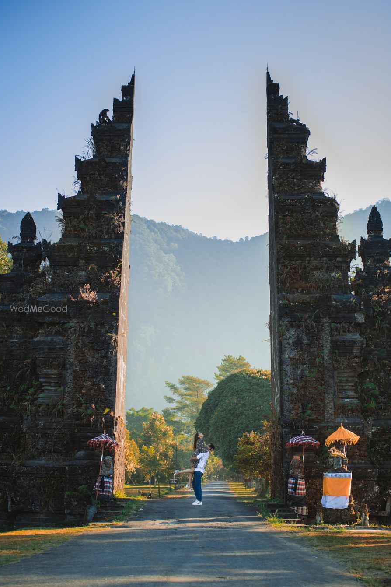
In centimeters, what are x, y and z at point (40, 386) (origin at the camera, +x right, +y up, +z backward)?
(-521, -311, -1893)

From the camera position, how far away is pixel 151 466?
4633 cm

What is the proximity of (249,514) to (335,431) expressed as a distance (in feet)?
11.2

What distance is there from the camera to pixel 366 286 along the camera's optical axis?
22721 millimetres

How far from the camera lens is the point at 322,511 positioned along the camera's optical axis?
16015mm

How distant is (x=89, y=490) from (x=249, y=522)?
4887 millimetres

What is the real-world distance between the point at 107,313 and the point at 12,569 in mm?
11399

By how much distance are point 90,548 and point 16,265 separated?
15939mm

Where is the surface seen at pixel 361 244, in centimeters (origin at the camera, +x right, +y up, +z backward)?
(725, 214, -2484)

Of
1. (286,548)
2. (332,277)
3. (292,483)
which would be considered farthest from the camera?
(332,277)

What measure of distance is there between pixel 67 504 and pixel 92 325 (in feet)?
18.3

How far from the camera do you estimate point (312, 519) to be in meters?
16.7

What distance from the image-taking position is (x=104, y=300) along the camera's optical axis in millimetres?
18897

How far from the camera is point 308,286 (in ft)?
63.1

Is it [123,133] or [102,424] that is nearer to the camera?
[102,424]

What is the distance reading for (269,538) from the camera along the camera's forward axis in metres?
11.7

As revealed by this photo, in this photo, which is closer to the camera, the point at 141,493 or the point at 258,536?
the point at 258,536

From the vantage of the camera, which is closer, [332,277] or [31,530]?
[31,530]

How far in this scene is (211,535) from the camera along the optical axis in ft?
39.1

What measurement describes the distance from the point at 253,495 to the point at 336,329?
22.0 meters

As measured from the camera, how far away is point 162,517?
15.2 metres

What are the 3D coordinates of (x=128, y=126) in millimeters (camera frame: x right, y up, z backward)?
(-2659, 6614, -22617)

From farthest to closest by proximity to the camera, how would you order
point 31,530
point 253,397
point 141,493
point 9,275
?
point 253,397 → point 141,493 → point 9,275 → point 31,530
